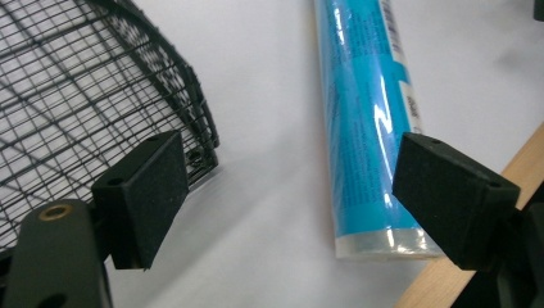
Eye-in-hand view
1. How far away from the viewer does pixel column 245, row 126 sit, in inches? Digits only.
8.5
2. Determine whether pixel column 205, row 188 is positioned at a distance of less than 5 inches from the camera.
No.
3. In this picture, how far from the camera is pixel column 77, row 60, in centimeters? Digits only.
23.3
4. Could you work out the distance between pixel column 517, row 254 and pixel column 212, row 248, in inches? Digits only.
6.0
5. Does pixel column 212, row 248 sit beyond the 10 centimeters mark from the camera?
Yes.
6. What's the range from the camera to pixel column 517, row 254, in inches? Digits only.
2.4
